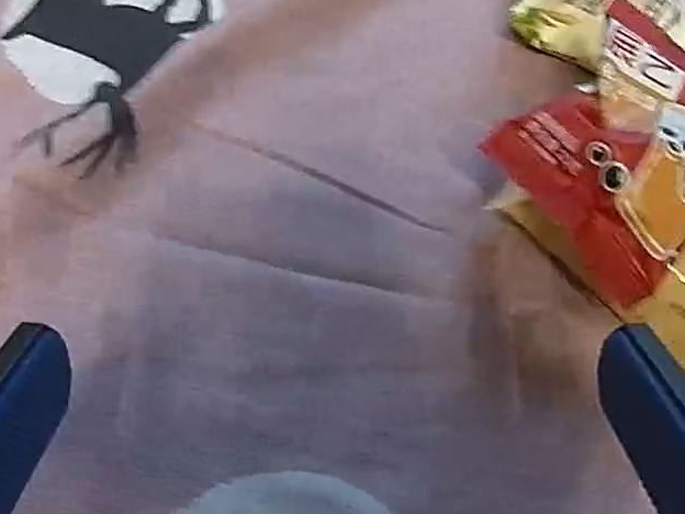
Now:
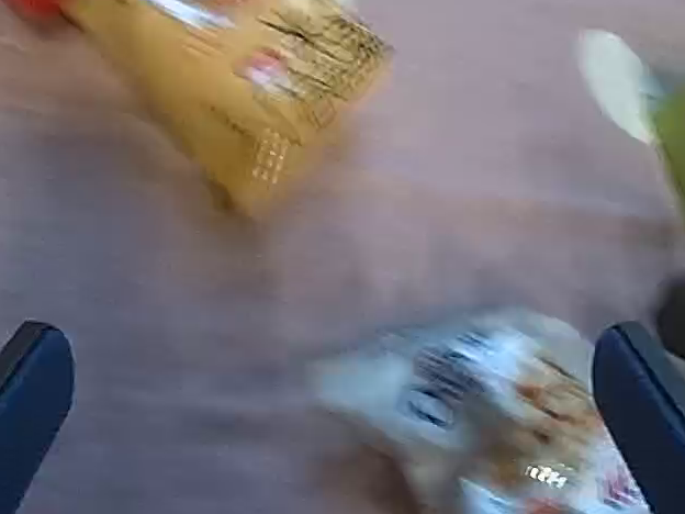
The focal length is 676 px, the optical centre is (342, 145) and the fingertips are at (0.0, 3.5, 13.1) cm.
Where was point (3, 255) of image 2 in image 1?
[449, 452]
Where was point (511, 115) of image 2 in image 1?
out of view
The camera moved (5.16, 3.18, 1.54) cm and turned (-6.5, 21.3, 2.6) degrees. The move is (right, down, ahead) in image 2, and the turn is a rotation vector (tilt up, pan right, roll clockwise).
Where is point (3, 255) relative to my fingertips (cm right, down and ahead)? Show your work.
Match in image 1: (449, 452)
Lens distortion: too large to triangulate
Estimated depth ≈ 14.4 cm
Right of the camera ≈ -8.0 cm
Down from the camera ≈ 2.6 cm
Offset = (right, down, depth) − fingertips = (-8.0, 2.6, 14.4) − (0.0, 3.5, 13.1) = (-8.0, -0.9, 1.3) cm
If I closed now, would that point be between the fingertips? no
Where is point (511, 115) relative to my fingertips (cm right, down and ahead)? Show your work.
Match in image 1: out of view, so can't triangulate
Estimated depth ≈ 26.8 cm
Right of the camera = (x − centre x) × depth / focal length = (511 − 342) × 26.8 / 676 = 6.7 cm
Down from the camera = (y − centre y) × depth / focal length = (115 − 145) × 26.8 / 676 = -1.2 cm
Offset = (right, down, depth) − fingertips = (6.7, -1.2, 26.8) − (0.0, 3.5, 13.1) = (6.7, -4.7, 13.7) cm
If I closed now, would that point be between the fingertips? no
